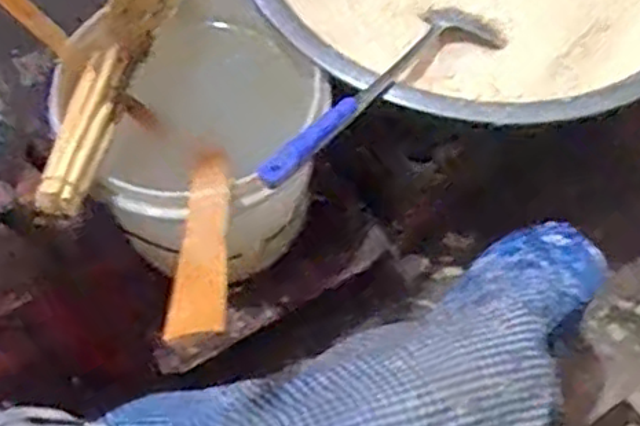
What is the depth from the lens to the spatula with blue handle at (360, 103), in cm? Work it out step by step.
Edges: (256, 174), (495, 26)
Actual span across the view ≈ 26.3 cm
Apparent span = √((495 - 256)² + (174 - 26)²) = 281 px
Focal length ≈ 780 px
Depth = focal length × actual span / apparent span = 780 × 26.3 / 281 = 73.0 cm
